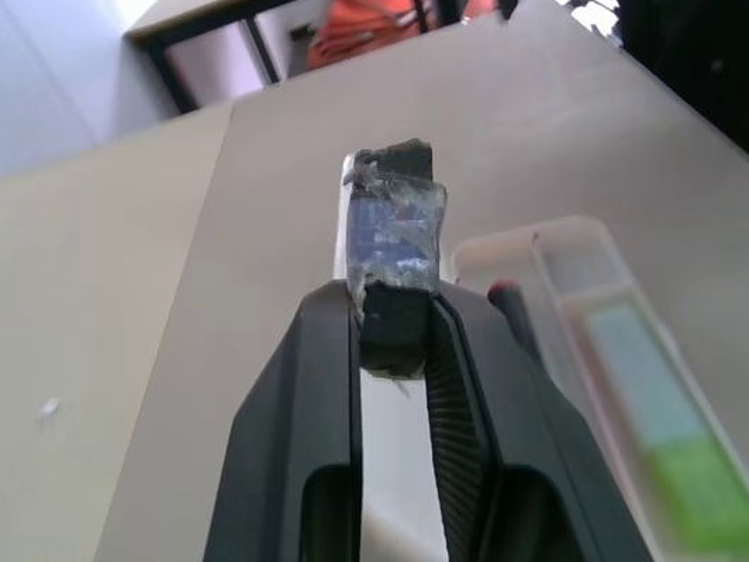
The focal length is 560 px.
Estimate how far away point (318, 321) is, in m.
0.080
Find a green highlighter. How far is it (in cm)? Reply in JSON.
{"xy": [714, 514], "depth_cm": 18.8}
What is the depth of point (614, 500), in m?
0.059
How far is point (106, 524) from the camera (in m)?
0.289
